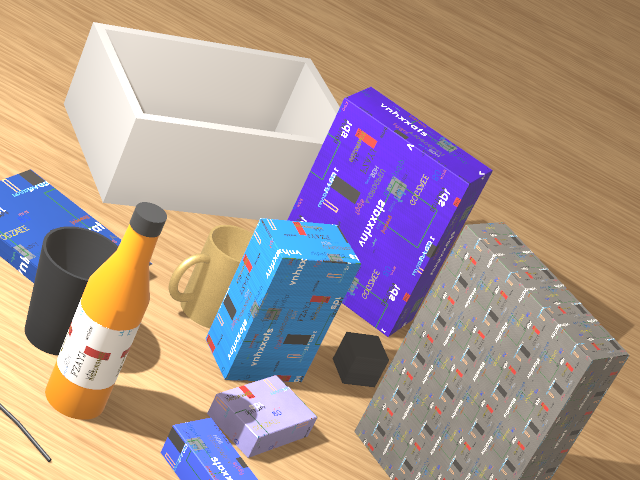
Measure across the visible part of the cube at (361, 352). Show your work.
Physical size ≈ 5.5 cm
Edge pixels: (357, 384), (364, 334)
Size in pixels = √((364 − 357)² + (384 − 334)²) = 50 px
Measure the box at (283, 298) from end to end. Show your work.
Physical size ≈ 18.2 cm
Edge pixels: (247, 380), (318, 223)
Size in pixels = √((318 − 247)² + (380 − 223)²) = 172 px
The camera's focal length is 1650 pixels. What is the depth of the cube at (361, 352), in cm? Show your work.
Distance from the camera = focal length × physical size ÷ size in pixels = 1650 × 5.5 ÷ 50 = 181.5 cm
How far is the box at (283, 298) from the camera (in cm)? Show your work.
Distance from the camera = focal length × physical size ÷ size in pixels = 1650 × 18.2 ÷ 172 = 174.6 cm
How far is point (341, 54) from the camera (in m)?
2.450
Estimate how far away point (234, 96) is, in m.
2.099
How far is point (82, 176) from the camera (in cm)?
191.8
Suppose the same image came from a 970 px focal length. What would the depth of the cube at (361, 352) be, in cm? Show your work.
Distance from the camera = focal length × physical size ÷ size in pixels = 970 × 5.5 ÷ 50 = 106.7 cm
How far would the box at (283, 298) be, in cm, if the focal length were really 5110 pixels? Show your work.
Distance from the camera = focal length × physical size ÷ size in pixels = 5110 × 18.2 ÷ 172 = 540.7 cm
